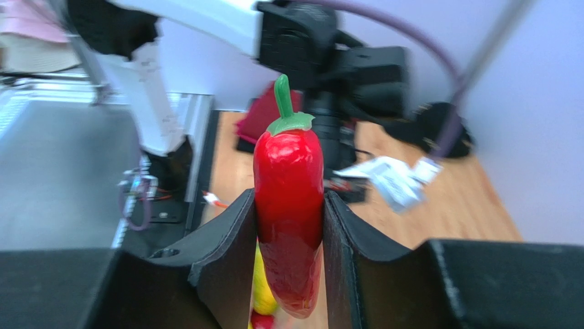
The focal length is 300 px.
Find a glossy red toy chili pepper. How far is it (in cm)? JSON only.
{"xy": [288, 151], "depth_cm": 11.8}
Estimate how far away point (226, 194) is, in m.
0.662
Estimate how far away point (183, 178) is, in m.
0.629
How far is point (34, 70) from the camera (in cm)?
84.4
